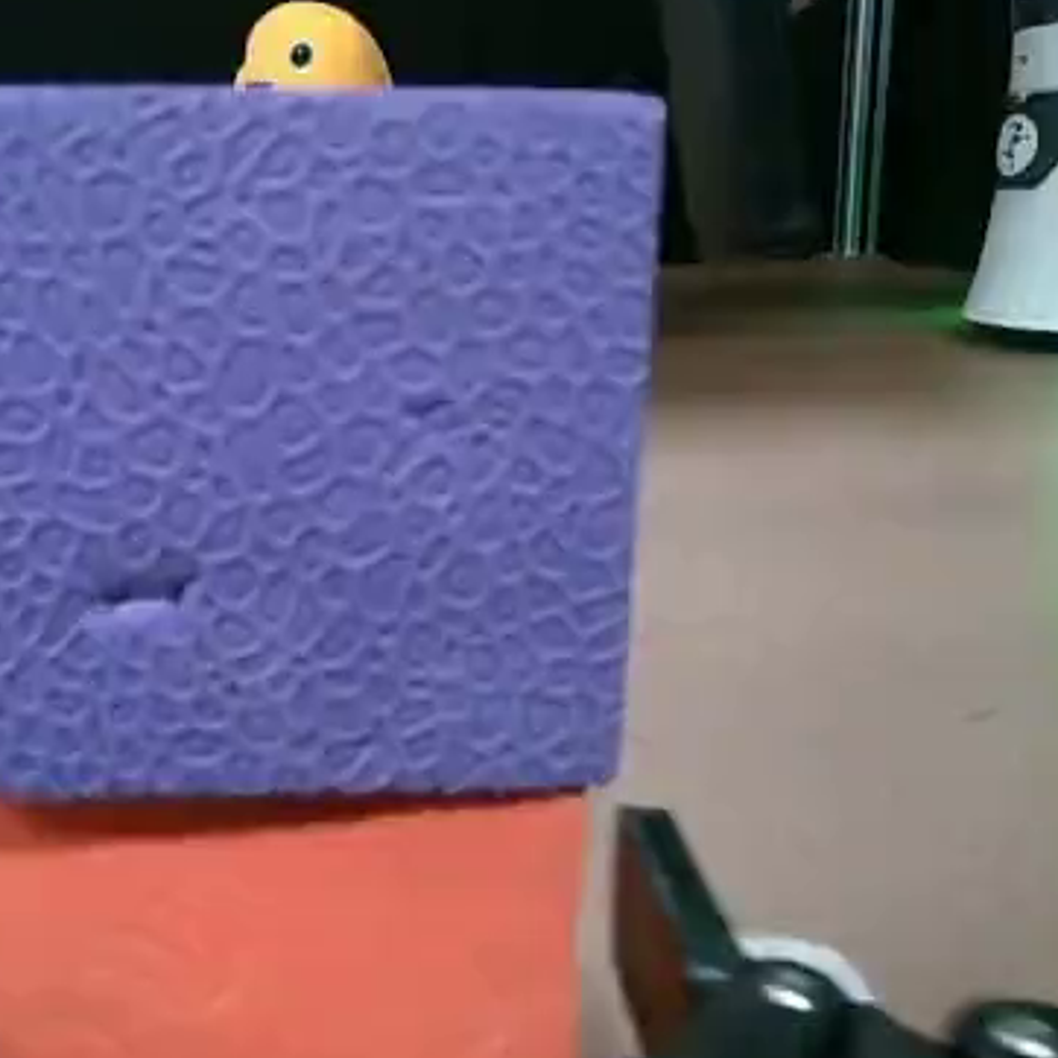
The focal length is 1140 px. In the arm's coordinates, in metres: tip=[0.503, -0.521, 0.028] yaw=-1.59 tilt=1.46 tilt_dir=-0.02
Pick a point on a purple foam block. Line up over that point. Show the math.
Purple foam block: pixel (284, 431)
Where the gripper would land: (329, 1009)
Gap right in the picture: about 0.005 m (measured parallel to the ground, though from here the point appears left of the landing spot)
Gap up in the picture: about -0.046 m (measured parallel to the ground, though from here the point appears above the landing spot)
Picture right, in the arm's axes = (cos(yaw), sin(yaw)) = (cos(-1.59), sin(-1.59)) = (-0.019, -1.000)
Picture up, in the arm's axes = (-sin(yaw), cos(yaw)) = (1.000, -0.019)
Move = gap right * picture right + gap up * picture up = 0.005 * (-0.019, -1.000) + (-0.046) * (1.000, -0.019) = (-0.046, -0.004) m
New position = tip + move = (0.503, -0.521) + (-0.046, -0.004) = (0.457, -0.525) m
Length of the move = sqrt((-0.046)^2 + (-0.004)^2) = 0.046 m
Lined up before the move (within 0.02 m)? 0.046 >= 0.02, so no
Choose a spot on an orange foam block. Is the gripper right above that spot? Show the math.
Orange foam block: pixel (273, 971)
Where the gripper would land: (329, 1009)
Gap right in the picture: about 0.000 m
Gap up in the picture: about -0.046 m (measured parallel to the ground, though from here the point appears above the landing spot)
Picture right, in the arm's axes = (cos(yaw), sin(yaw)) = (cos(-1.59), sin(-1.59)) = (-0.019, -1.000)
Picture up, in the arm's axes = (-sin(yaw), cos(yaw)) = (1.000, -0.019)
Move = gap right * picture right + gap up * picture up = 0.000 * (-0.019, -1.000) + (-0.046) * (1.000, -0.019) = (-0.046, 0.001) m
New position = tip + move = (0.503, -0.521) + (-0.046, 0.001) = (0.457, -0.520) m
Length of the move = sqrt((-0.046)^2 + 0.001^2) = 0.046 m
Lined up (within 0.02 m)? 0.046 >= 0.02, so no
